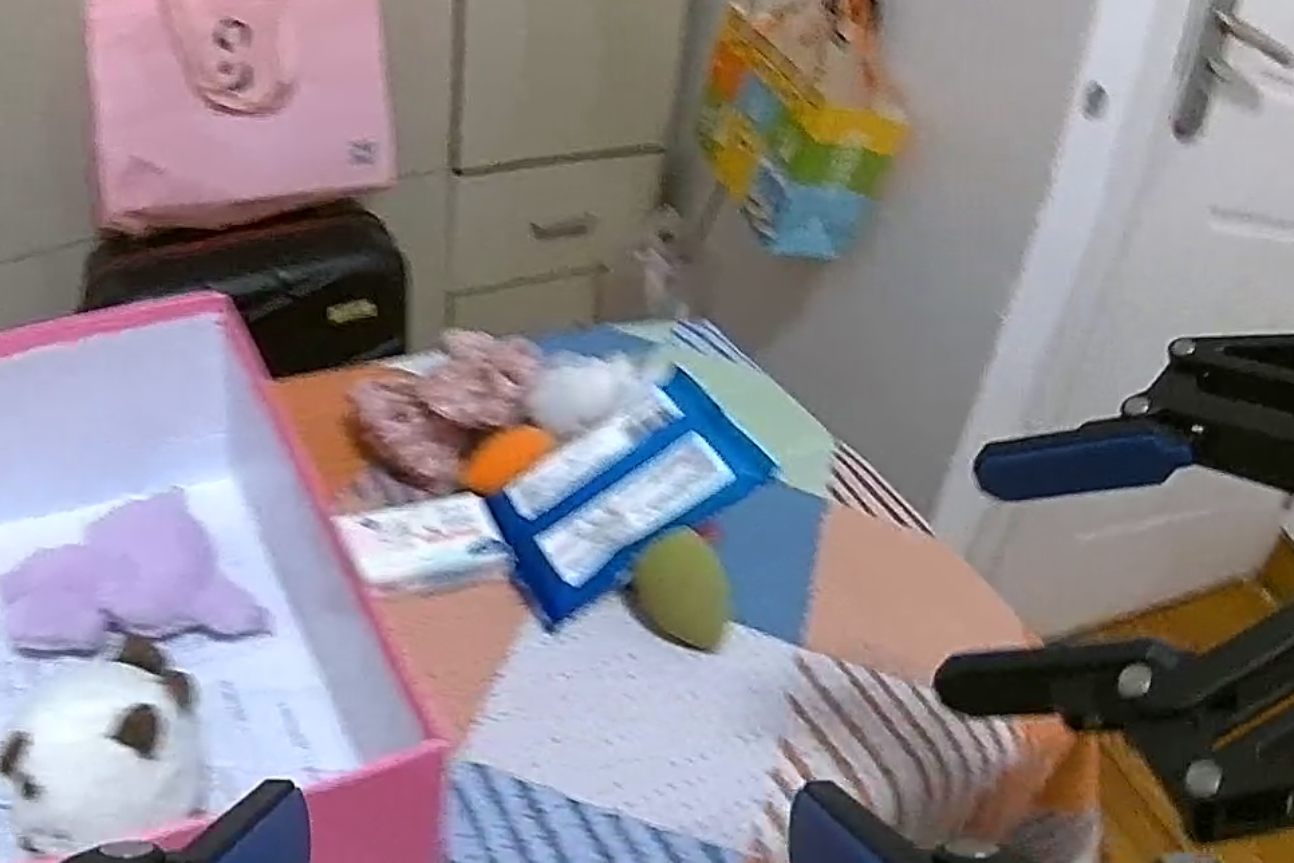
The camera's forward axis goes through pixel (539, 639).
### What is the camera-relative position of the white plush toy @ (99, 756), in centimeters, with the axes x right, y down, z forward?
[-14.2, 6.2, 29.7]

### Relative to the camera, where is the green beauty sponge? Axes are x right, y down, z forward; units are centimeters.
[6.2, 1.0, 44.1]

